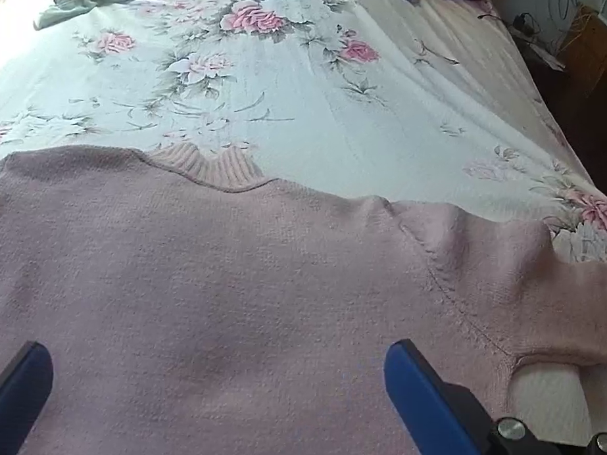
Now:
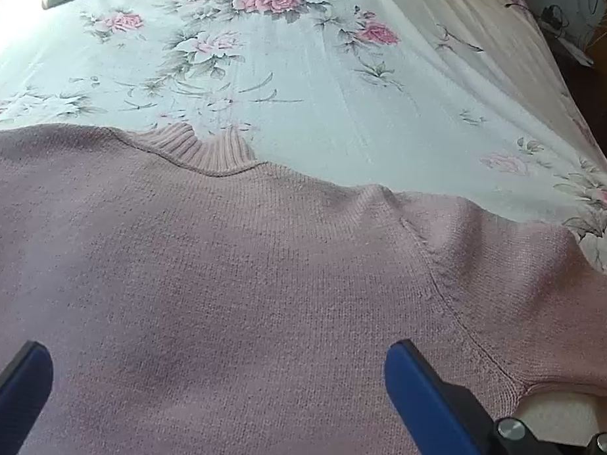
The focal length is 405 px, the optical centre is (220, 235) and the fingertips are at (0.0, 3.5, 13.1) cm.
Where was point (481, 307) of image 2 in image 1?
[473, 295]
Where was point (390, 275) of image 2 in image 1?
[396, 272]
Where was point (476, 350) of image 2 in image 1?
[473, 330]
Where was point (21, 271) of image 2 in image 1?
[63, 283]
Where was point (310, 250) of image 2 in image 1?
[327, 254]
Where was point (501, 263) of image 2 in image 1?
[487, 258]
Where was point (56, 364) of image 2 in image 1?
[109, 366]
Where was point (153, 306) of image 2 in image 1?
[198, 308]
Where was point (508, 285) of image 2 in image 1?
[494, 275]
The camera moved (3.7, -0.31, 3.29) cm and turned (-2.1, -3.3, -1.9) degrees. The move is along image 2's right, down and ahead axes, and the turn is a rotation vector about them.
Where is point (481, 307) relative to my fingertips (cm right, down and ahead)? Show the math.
Same point in image 1: (473, 295)
Lens distortion: too large to triangulate
Depth ≈ 20.9 cm
Right of the camera ≈ 16.0 cm
Down from the camera ≈ 4.5 cm
Offset = (right, down, depth) − fingertips = (16.0, 4.5, 20.9) − (0.0, 3.5, 13.1) = (16.0, 1.0, 7.8) cm
Would the fingertips close on that exact spot? no
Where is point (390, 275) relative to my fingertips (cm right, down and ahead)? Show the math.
Same point in image 1: (396, 272)
Lens distortion: too large to triangulate
Depth ≈ 22.8 cm
Right of the camera ≈ 10.3 cm
Down from the camera ≈ 2.4 cm
Offset = (right, down, depth) − fingertips = (10.3, 2.4, 22.8) − (0.0, 3.5, 13.1) = (10.3, -1.1, 9.7) cm
Would the fingertips close on that exact spot? no
